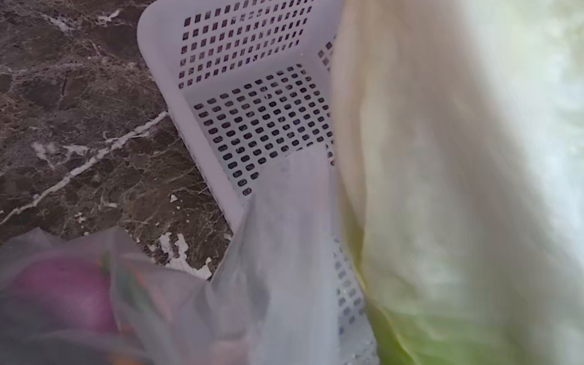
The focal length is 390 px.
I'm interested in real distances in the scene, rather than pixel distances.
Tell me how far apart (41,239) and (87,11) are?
220mm

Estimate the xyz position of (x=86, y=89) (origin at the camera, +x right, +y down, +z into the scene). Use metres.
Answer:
(-0.195, -0.082, 0.351)

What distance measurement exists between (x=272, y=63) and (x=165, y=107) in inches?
5.33

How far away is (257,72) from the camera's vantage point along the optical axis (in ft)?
1.432

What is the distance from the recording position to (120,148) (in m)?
0.349

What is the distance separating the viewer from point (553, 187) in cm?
7.3

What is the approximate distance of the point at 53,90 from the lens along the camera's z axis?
13.24 inches

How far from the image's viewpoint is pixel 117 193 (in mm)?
336

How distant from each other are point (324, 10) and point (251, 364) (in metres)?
0.408

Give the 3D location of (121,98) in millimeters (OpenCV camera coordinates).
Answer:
(-166, -76, 363)

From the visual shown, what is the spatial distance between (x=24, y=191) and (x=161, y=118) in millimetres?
133

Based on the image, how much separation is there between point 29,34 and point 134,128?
0.127m

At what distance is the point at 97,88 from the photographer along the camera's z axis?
0.356 metres

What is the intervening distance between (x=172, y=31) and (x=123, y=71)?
93 millimetres

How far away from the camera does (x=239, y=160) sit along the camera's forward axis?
395mm

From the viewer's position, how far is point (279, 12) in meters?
0.391

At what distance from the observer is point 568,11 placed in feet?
0.236

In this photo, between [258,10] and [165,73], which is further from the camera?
[258,10]

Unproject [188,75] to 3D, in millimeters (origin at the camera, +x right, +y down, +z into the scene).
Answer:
(-102, -97, 368)
